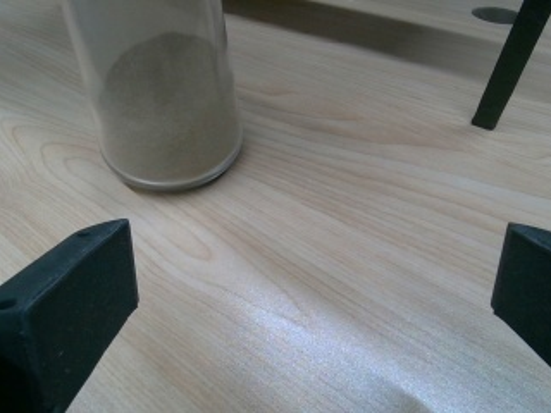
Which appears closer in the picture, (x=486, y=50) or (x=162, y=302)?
(x=162, y=302)

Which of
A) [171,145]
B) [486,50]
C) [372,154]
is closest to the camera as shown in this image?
[171,145]

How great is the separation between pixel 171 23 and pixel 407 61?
0.164 m

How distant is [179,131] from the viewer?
12.9 centimetres

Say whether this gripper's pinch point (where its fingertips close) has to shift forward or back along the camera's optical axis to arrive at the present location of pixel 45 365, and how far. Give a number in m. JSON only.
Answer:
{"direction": "back", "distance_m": 0.056}

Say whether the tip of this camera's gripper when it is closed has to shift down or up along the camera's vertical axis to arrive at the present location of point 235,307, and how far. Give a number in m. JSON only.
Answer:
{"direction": "down", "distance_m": 0.024}

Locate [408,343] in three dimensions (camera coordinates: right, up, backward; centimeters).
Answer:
(3.7, -3.8, -10.4)

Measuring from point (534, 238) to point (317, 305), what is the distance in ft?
0.196

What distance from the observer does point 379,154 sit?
0.531 ft

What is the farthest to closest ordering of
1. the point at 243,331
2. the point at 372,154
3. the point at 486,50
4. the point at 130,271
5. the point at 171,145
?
the point at 486,50 → the point at 372,154 → the point at 171,145 → the point at 243,331 → the point at 130,271

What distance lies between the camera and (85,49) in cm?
11.4

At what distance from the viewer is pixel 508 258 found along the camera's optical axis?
8.0cm

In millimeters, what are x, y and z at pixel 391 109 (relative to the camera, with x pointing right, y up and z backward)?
(58, 49, -187)

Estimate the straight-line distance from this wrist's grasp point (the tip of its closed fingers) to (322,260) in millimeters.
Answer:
17

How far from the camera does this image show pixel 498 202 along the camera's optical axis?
142 millimetres

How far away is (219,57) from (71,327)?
0.097 m

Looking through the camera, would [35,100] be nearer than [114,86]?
No

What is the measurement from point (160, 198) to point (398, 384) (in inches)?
3.98

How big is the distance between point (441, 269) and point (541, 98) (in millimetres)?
140

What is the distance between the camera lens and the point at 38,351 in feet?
0.180

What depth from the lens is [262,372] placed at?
0.099 m

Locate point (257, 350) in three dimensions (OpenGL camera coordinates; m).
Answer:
(-0.005, -0.039, -0.103)

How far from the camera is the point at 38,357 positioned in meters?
0.055

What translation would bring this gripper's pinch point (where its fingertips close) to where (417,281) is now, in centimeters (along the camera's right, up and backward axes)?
(3.5, -1.7, -0.6)

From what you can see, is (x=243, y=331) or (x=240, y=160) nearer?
(x=243, y=331)

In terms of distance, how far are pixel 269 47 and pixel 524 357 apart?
210 millimetres

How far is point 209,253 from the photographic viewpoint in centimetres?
12.5
